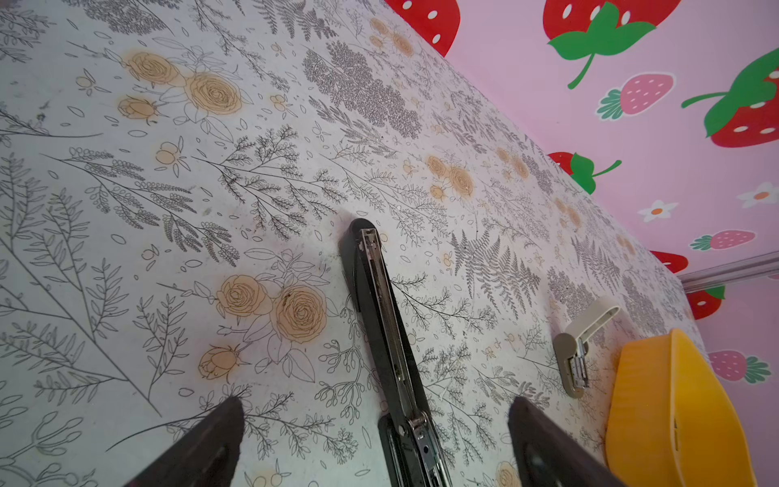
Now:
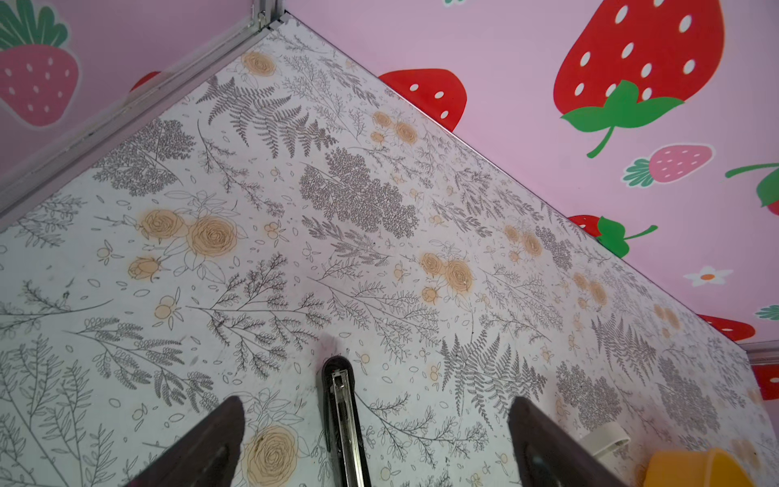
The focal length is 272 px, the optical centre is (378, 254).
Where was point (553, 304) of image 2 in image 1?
[540, 220]
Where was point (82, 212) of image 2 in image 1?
[50, 32]
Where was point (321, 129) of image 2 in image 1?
[320, 19]
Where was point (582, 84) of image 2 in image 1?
[570, 5]
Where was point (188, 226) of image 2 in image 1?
[184, 78]
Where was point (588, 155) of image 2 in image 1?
[568, 86]
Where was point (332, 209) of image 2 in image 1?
[339, 97]
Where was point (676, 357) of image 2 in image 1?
[634, 277]
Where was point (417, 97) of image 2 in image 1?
[410, 16]
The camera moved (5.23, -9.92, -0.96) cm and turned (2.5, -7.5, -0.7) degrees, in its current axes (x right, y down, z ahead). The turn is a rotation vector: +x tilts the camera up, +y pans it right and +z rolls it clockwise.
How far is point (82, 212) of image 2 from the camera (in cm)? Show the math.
In image 1: (50, 32)
Lens distortion: small, but non-square pixels can throw off triangulation
Depth by eye ≈ 22.3 cm
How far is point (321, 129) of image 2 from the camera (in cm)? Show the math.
In image 1: (320, 19)
Lens distortion: small, but non-square pixels can throw off triangulation
Depth by eye ≈ 35.9 cm
